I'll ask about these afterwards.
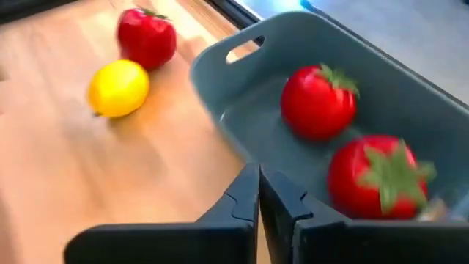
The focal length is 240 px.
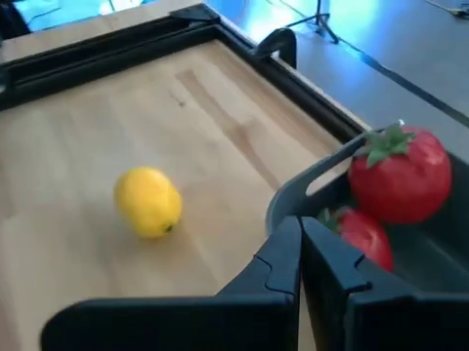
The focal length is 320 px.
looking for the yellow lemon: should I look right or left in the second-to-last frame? left
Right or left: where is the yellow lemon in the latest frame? left
